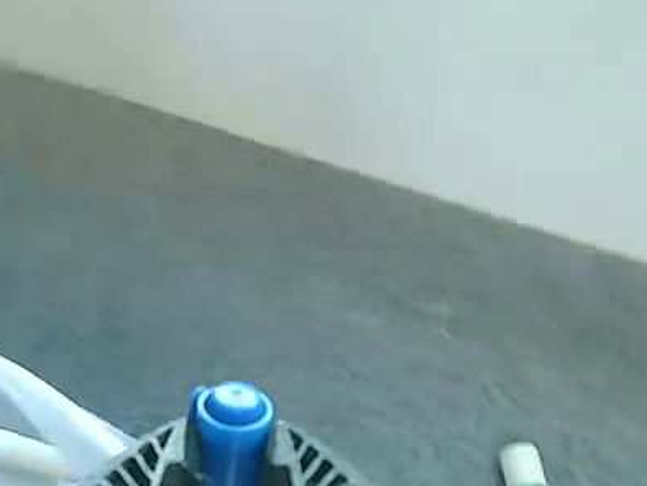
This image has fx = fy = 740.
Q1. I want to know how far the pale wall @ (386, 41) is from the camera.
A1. The camera is 18.4 inches from the pale wall @ (386, 41).

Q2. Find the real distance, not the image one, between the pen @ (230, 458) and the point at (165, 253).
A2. ~15.5 inches

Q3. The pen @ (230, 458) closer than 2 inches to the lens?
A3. nope

